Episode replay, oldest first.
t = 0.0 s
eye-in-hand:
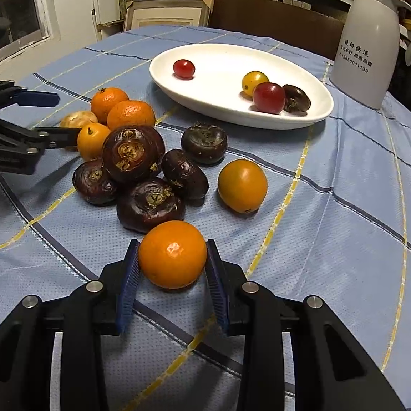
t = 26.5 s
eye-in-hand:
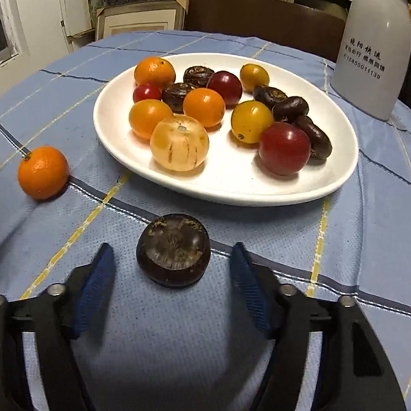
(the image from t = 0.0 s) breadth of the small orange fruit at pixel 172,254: 35mm
